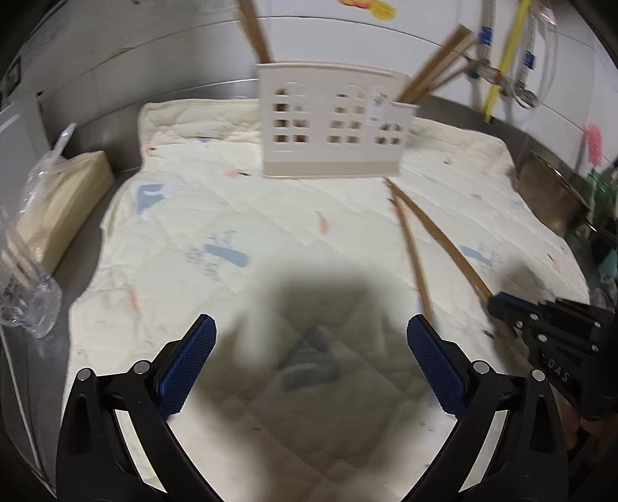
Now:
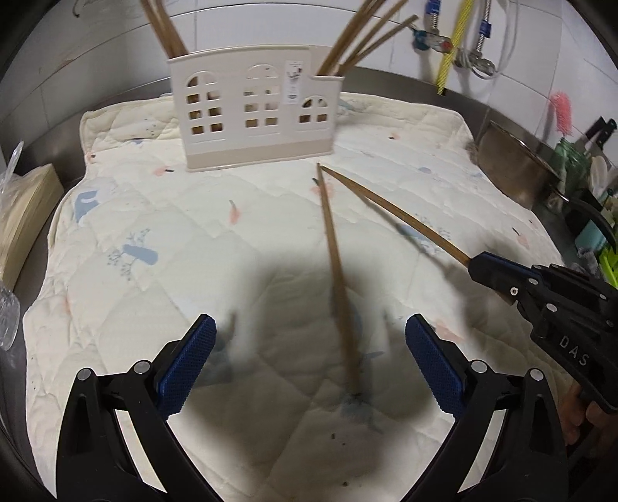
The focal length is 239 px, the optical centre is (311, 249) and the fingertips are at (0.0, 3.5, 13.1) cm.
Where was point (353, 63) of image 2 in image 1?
[427, 93]
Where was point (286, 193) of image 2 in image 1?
[367, 210]
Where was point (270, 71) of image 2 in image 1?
[357, 92]
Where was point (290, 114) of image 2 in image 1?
[370, 135]
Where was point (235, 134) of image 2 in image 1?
[318, 147]
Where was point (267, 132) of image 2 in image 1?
[348, 149]
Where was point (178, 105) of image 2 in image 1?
[263, 112]
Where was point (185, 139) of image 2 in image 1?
[267, 146]
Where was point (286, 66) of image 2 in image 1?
[371, 91]
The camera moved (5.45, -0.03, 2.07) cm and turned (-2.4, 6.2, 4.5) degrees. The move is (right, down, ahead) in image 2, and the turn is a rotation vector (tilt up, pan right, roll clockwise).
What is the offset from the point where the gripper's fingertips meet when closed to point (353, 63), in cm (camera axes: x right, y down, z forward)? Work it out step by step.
In image 1: (427, 93)
Lens distortion: too large to triangulate
Estimated depth ≈ 20.4 cm
Right of the camera ≈ 4.8 cm
Down from the camera ≈ -20.9 cm
Offset = (right, down, depth) - fingertips = (4.8, -20.9, 20.4) - (0.0, 3.5, 13.1) = (4.8, -24.4, 7.3) cm
Between the fingers? no
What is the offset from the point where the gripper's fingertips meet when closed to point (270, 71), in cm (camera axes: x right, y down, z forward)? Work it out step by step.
In image 1: (357, 92)
Lens distortion: too large to triangulate
Estimated depth ≈ 18.8 cm
Right of the camera ≈ -4.2 cm
Down from the camera ≈ -18.0 cm
Offset = (right, down, depth) - fingertips = (-4.2, -18.0, 18.8) - (0.0, 3.5, 13.1) = (-4.2, -21.5, 5.7) cm
Between the fingers? no
